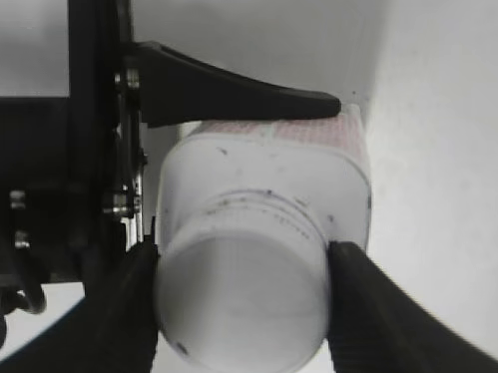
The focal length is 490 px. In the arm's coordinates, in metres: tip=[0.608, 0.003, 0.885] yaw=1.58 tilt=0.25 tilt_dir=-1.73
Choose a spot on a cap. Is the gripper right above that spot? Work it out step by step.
Cap: pixel (242, 304)
Spot straight below the gripper: (245, 278)
Error right in the image ≈ 0.004 m
Error up in the image ≈ 0.008 m (measured parallel to the ground, though from here the point appears below the landing spot)
Image right, in the arm's axes = (cos(yaw), sin(yaw)) = (cos(1.58), sin(1.58)) = (-0.009, 1.000)
Image up, in the arm's axes = (-sin(yaw), cos(yaw)) = (-1.000, -0.009)
Move = error right · image right + error up · image up = 0.004 · (-0.009, 1.000) + 0.008 · (-1.000, -0.009) = (-0.008, 0.004) m
New position = tip + move = (0.608, 0.003) + (-0.008, 0.004) = (0.600, 0.007) m
Length of the move = √((-0.008)² + 0.004²) = 0.009 m
Lined up (within 0.02 m)? 0.009 < 0.02, so yes
